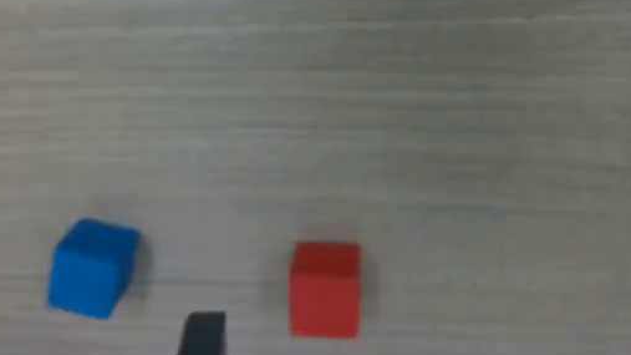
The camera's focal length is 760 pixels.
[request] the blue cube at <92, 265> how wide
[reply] Approx. 3.3 cm
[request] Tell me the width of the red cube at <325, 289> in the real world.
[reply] Approx. 2.6 cm
